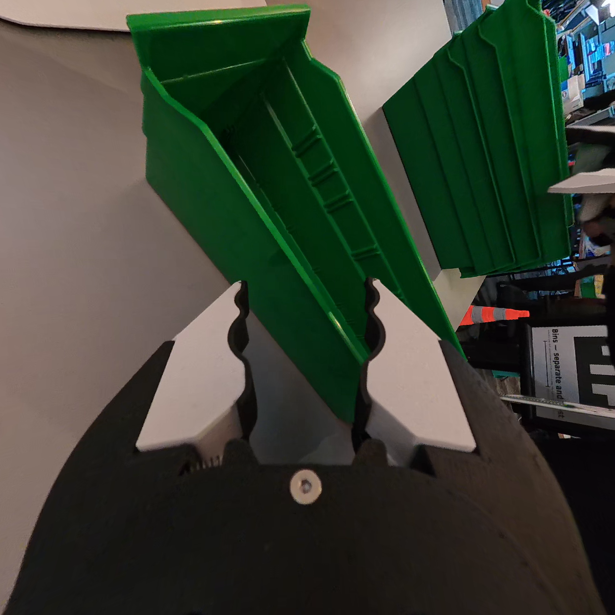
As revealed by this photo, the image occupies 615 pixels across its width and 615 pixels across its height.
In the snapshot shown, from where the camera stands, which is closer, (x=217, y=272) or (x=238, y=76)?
(x=238, y=76)

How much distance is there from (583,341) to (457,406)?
2.326 feet

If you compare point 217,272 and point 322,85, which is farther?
point 217,272

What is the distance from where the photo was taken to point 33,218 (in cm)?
14.1

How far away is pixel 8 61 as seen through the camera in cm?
13.9

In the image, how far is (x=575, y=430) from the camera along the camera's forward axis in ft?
1.67

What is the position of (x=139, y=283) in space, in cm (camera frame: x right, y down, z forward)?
(-11.0, -1.6, 16.9)

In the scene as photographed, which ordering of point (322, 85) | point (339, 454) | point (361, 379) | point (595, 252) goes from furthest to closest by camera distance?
point (595, 252)
point (339, 454)
point (322, 85)
point (361, 379)

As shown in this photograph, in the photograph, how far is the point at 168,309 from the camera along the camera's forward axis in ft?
0.59

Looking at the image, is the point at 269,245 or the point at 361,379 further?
the point at 269,245

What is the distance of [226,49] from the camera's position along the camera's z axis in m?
0.12

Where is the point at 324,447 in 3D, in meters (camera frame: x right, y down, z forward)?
(0.017, 0.139, 0.256)

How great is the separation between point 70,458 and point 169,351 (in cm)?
3.5

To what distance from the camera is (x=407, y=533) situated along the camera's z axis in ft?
0.14

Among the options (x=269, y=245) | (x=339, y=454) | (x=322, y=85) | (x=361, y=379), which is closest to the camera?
(x=361, y=379)

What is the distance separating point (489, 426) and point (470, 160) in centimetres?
37.8

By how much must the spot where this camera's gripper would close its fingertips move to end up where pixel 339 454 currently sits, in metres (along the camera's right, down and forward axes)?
(0.033, 0.168, 0.117)

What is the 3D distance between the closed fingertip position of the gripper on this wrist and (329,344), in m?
0.04

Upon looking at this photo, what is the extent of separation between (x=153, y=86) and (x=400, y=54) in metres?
0.48

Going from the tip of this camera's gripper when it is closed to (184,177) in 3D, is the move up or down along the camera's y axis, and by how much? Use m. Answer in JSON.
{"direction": "up", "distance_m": 0.053}

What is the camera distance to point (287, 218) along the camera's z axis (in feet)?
0.76

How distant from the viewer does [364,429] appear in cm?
7.7

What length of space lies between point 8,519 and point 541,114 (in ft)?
1.69

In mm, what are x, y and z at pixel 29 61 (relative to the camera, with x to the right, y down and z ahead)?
(-155, -137, 144)

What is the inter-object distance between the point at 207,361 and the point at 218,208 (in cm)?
8.7

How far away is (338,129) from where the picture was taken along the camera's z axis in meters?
0.17

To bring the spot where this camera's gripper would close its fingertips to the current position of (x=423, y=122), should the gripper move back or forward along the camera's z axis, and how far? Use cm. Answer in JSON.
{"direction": "forward", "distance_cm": 18.6}
